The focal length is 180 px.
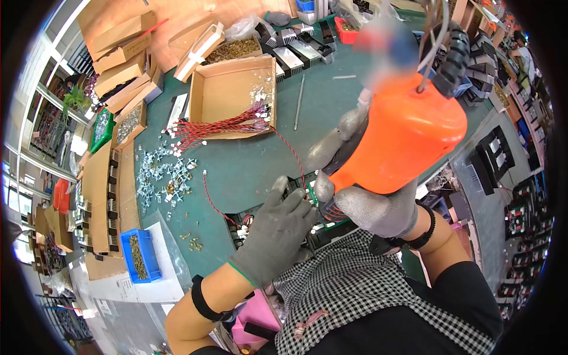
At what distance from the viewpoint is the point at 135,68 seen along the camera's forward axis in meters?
0.385

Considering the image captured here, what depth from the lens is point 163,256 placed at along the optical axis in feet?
1.200

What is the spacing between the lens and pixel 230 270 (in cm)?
19.6

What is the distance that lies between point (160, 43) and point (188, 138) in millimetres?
560

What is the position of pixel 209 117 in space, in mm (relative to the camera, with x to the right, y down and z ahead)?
(-184, -137, 433)

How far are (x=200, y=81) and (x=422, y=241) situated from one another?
59.0cm

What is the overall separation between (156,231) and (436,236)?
2.008 ft

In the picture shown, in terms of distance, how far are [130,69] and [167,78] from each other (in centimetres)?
22.7

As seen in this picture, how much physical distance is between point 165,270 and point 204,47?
2.129 feet

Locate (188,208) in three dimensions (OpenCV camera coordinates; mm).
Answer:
(-227, 94, 399)

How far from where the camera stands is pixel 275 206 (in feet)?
0.848

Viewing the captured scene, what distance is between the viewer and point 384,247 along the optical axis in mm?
213

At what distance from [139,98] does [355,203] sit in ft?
2.567

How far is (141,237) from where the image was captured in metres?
0.340

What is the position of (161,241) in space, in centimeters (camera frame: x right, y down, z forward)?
(-32.0, 19.0, 38.2)

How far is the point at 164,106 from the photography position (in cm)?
52.3

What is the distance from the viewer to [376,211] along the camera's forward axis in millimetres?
97

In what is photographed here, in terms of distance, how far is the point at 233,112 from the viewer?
0.420 meters
